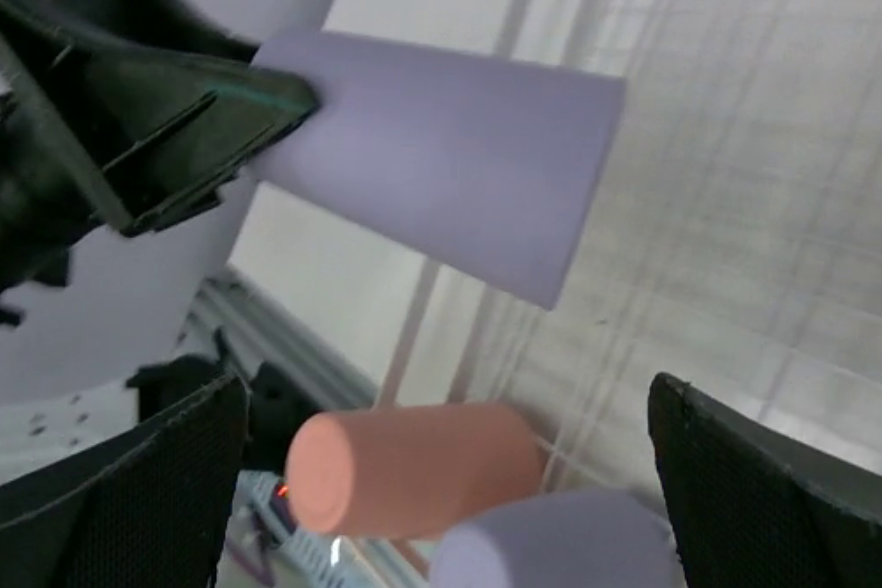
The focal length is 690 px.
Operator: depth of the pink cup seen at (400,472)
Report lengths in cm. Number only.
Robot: 34.7
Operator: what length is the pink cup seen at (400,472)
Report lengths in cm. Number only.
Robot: 14.6
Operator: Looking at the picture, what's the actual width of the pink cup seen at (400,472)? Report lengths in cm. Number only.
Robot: 6.8
